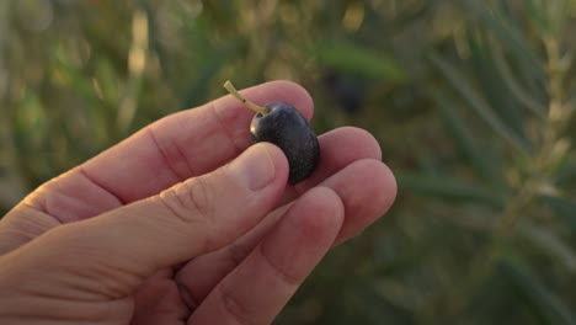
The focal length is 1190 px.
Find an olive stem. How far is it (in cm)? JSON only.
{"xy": [244, 100], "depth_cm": 28.9}
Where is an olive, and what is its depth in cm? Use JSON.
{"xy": [284, 134], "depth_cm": 29.0}
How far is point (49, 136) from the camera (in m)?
0.415
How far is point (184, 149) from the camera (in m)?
0.329
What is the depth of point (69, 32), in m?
0.432
